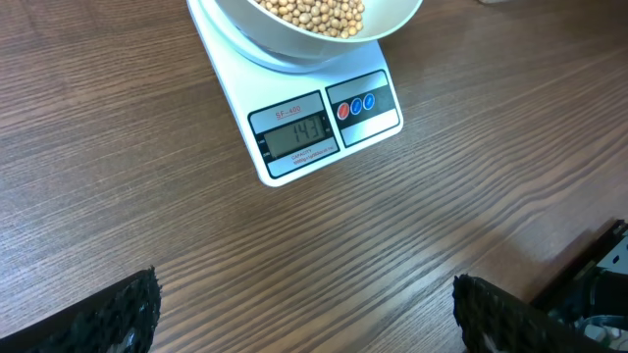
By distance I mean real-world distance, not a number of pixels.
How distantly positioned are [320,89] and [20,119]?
21.1 centimetres

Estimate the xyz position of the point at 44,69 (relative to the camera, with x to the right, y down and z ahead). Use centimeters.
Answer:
(-18.5, -7.4, 21.6)

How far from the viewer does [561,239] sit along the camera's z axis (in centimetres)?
40.6

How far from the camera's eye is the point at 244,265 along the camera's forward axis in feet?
0.832

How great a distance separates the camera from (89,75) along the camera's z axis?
0.225 m

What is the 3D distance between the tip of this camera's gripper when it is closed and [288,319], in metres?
0.189

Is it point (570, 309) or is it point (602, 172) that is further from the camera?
point (602, 172)

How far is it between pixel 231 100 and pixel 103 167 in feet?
0.333

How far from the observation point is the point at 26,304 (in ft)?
0.657

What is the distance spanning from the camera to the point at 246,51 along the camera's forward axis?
235mm

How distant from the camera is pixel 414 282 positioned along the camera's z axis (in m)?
0.314

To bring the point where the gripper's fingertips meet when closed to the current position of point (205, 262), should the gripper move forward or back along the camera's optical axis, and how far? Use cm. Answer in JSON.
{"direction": "forward", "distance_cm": 14.8}

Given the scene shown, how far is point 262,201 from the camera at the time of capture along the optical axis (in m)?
0.264

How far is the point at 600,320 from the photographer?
357mm

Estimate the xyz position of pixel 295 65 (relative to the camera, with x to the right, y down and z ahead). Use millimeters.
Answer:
(-15, -87, 245)

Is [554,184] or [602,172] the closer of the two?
[554,184]

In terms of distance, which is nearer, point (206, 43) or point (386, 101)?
point (206, 43)

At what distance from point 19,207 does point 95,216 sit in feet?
0.140

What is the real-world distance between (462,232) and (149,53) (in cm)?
34.1

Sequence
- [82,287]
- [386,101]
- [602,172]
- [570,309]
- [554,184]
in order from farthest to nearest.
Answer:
[602,172], [554,184], [570,309], [386,101], [82,287]

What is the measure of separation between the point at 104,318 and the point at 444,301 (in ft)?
1.075

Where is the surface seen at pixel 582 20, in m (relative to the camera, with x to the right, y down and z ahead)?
(0.399, -0.235, 0.470)

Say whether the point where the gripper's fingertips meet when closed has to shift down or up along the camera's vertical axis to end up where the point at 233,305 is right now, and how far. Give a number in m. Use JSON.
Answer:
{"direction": "down", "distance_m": 0.066}

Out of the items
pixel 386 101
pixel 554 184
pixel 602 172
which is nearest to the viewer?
pixel 386 101

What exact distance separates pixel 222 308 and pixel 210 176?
10.3 centimetres

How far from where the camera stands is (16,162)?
0.205 metres

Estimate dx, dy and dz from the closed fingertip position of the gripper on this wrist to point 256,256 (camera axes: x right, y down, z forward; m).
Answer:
(-0.046, 0.030, 0.162)
